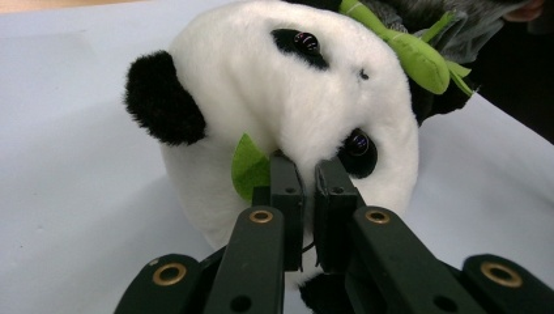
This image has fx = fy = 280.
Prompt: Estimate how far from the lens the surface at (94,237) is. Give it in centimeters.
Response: Approximately 15.4 cm

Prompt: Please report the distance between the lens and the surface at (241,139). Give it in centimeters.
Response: Approximately 10.0 cm

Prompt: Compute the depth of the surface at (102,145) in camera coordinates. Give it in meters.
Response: Approximately 0.188 m

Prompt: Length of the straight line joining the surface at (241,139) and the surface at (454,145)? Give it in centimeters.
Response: Approximately 33.2 cm

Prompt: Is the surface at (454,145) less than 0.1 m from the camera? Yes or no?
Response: No

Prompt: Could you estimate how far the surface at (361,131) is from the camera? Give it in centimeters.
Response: Approximately 10.5 cm

